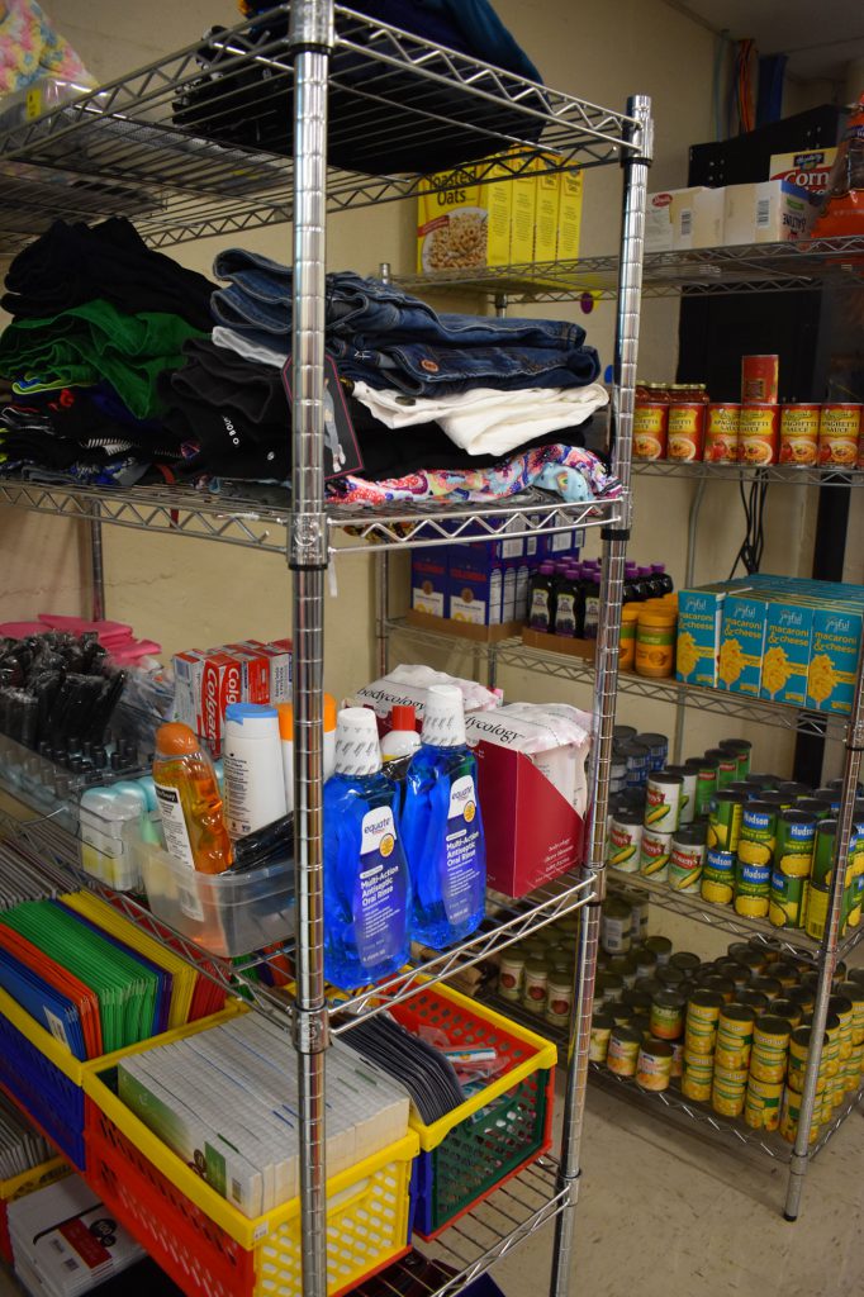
[INFO] dist the clear plastic tub at (219, 902) to the white plastic container at (252, 768): 0.4 ft
[INFO] camera range to the clear plastic tub at (219, 902): 4.4 ft
